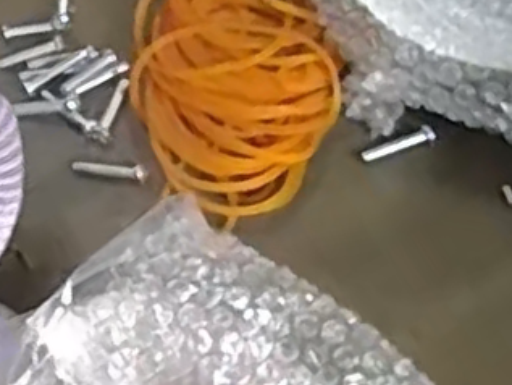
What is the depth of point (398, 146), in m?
0.295
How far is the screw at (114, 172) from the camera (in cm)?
29.7
